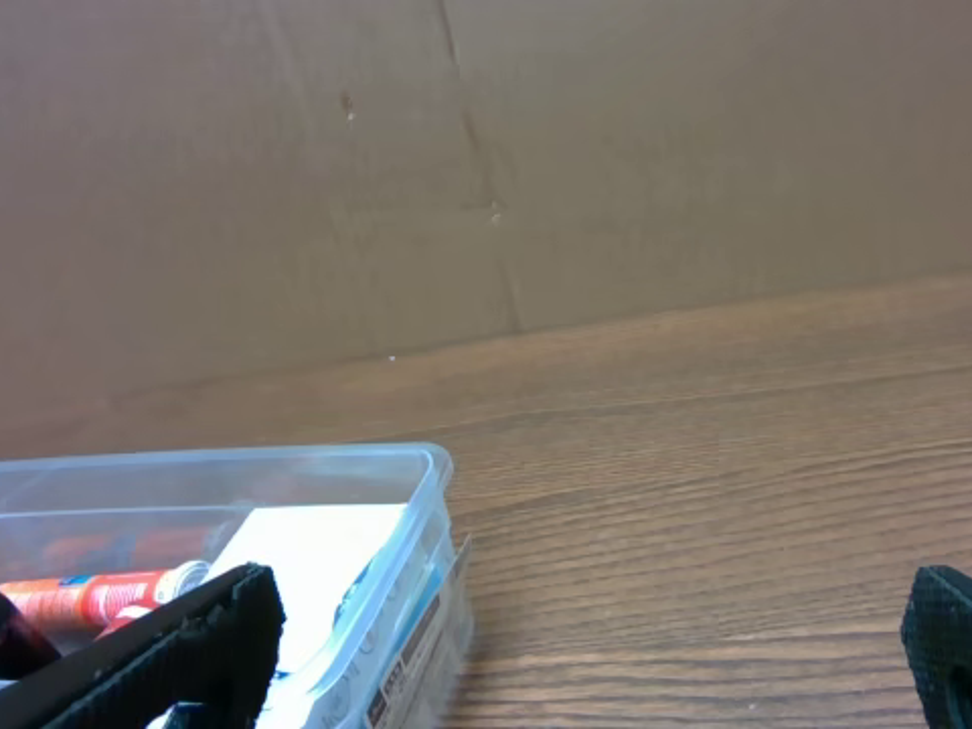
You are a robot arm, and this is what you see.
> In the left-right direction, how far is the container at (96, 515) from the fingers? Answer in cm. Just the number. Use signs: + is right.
-23.8
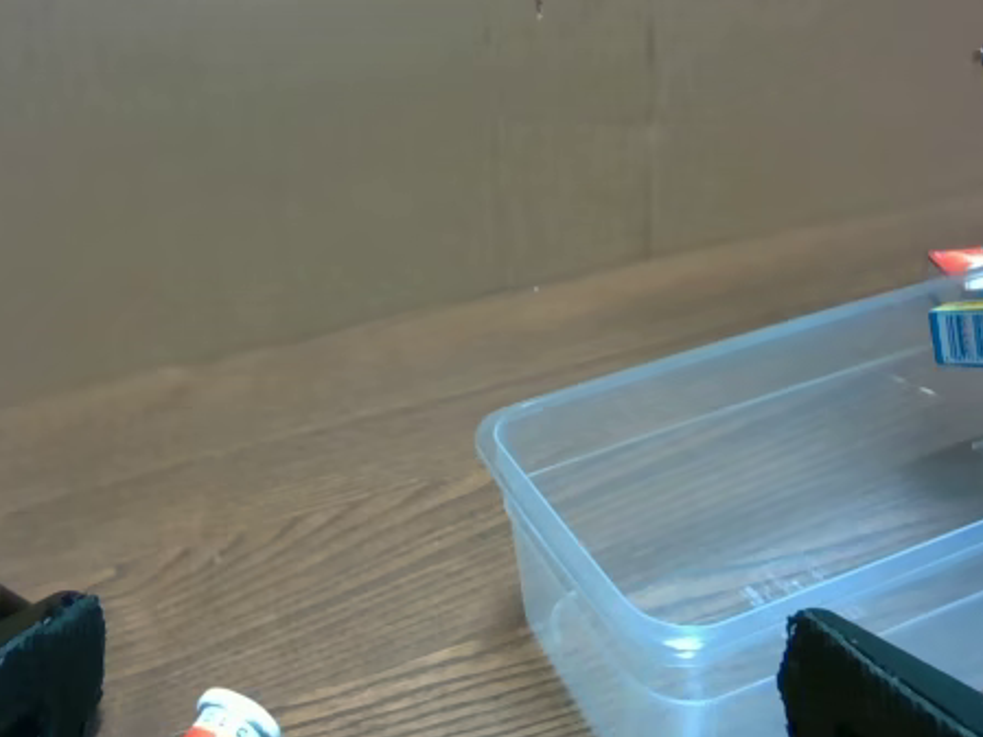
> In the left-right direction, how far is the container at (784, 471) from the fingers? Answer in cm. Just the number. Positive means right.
17.3
